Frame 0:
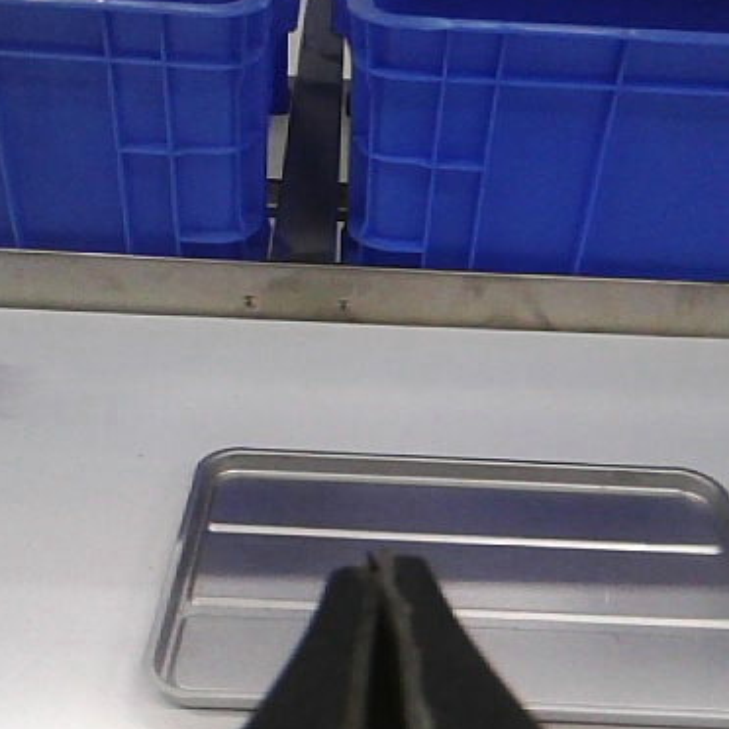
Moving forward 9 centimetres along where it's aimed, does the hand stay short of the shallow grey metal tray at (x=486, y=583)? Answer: yes
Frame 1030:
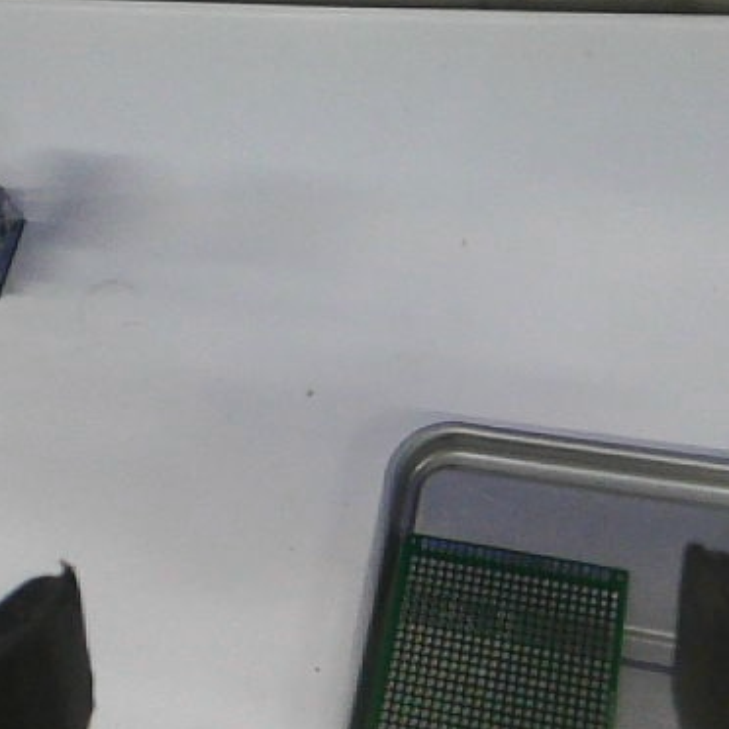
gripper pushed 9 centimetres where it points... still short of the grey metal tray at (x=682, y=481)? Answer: yes
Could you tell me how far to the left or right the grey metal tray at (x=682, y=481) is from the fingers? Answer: That's 8.4 centimetres right.
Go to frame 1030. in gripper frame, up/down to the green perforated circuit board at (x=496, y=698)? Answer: Estimate: 9.2 centimetres down.
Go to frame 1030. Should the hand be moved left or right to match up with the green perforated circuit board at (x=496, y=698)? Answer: Right, I think.
